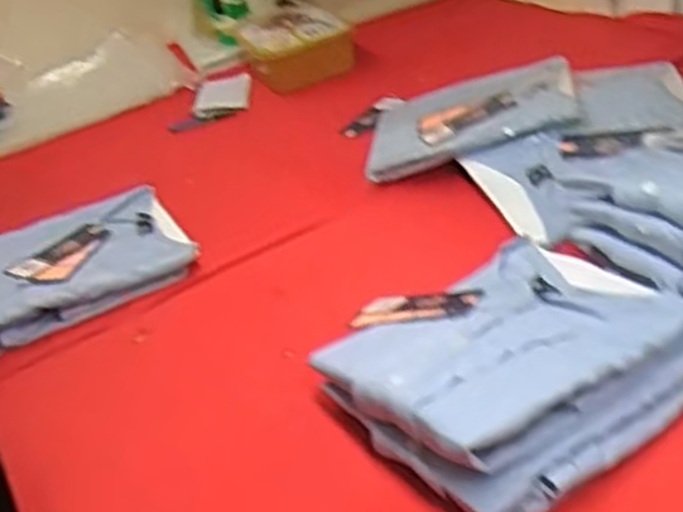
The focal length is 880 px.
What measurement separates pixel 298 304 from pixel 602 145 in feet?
1.255

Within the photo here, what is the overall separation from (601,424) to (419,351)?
0.492ft

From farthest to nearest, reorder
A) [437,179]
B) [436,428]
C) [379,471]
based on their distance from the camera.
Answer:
[437,179]
[379,471]
[436,428]

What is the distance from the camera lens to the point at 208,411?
0.789m

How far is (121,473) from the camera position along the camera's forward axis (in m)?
0.754

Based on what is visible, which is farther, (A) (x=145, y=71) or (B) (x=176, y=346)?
(A) (x=145, y=71)

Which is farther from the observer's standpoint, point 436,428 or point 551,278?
point 551,278

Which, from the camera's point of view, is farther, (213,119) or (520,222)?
(213,119)

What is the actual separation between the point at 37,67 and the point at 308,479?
3.901 feet

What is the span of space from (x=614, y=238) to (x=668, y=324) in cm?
11.1

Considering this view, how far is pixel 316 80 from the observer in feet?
4.682

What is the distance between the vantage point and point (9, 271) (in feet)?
3.348

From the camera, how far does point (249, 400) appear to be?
791 mm

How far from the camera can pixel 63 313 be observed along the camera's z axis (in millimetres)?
957

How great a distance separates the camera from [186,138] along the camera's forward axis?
1.365 metres

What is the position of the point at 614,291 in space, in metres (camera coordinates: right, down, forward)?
(0.231, 0.031, 0.732)

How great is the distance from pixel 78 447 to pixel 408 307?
0.311 m

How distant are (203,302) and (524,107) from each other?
17.28 inches

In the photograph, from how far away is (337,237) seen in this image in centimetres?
99.5

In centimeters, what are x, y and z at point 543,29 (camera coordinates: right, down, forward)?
(32.4, -36.4, 138.7)

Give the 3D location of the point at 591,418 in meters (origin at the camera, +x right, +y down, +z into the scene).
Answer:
(0.180, 0.117, 0.624)

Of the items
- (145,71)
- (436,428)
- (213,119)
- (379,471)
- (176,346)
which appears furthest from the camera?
(145,71)

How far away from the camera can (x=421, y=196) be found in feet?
3.407
